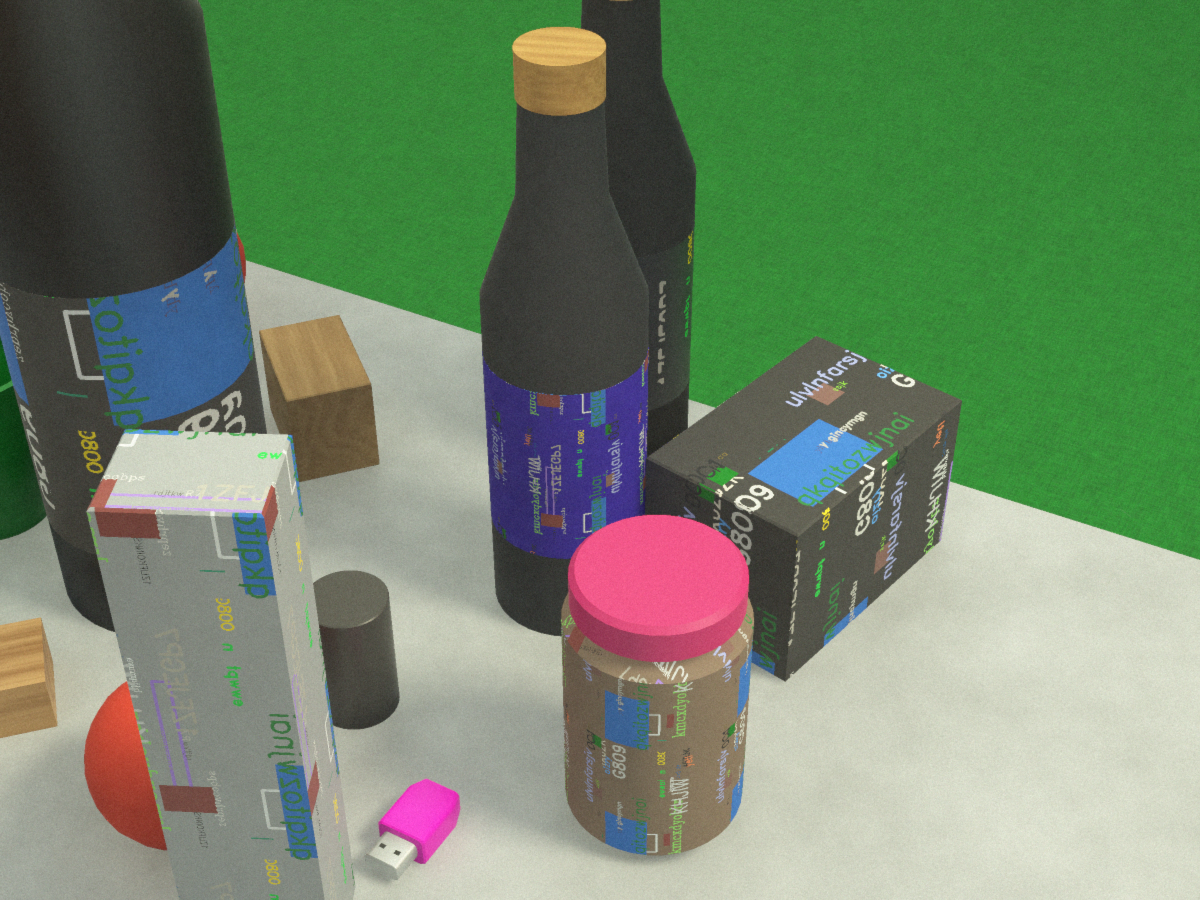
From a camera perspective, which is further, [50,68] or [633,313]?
[633,313]

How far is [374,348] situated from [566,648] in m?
0.318

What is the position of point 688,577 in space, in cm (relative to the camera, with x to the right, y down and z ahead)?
(2.8, 4.0, 53.6)

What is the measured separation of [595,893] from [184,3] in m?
0.321

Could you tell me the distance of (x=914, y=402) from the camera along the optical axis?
66.7 centimetres

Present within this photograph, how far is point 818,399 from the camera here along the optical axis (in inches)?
26.32

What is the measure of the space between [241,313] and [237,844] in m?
0.204

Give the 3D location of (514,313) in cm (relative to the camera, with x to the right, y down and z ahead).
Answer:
(-2.9, -4.7, 58.7)

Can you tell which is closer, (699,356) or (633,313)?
(633,313)

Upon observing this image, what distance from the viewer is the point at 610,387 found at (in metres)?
0.602

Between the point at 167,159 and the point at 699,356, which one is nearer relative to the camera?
the point at 167,159

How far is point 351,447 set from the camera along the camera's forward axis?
2.441ft

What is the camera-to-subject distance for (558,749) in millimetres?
622

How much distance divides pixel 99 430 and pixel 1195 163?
7.002 ft

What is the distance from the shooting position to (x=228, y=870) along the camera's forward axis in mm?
517

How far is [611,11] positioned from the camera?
0.627 meters

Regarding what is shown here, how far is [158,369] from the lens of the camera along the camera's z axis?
59.8 cm

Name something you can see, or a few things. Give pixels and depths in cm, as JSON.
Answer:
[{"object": "cylinder", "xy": [357, 648], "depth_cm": 60.6}, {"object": "block", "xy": [320, 396], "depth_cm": 72.3}]
